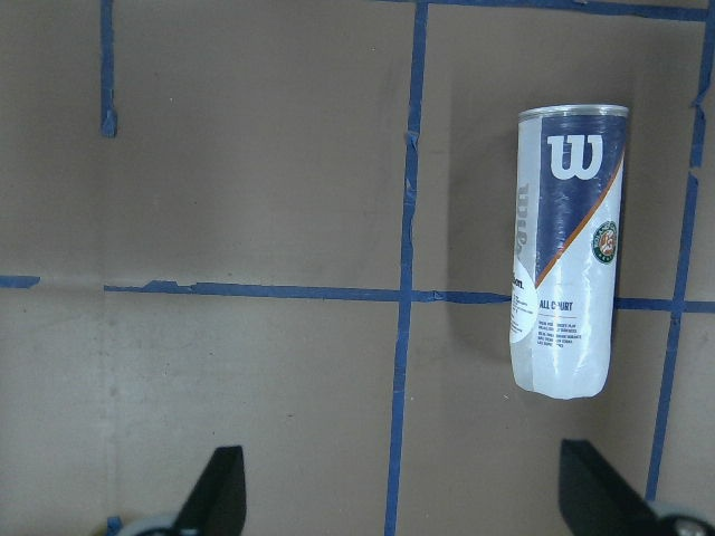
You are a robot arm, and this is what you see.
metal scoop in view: False
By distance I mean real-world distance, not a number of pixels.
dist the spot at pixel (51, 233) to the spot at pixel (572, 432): 477 millimeters
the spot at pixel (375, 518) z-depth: 466 millimeters
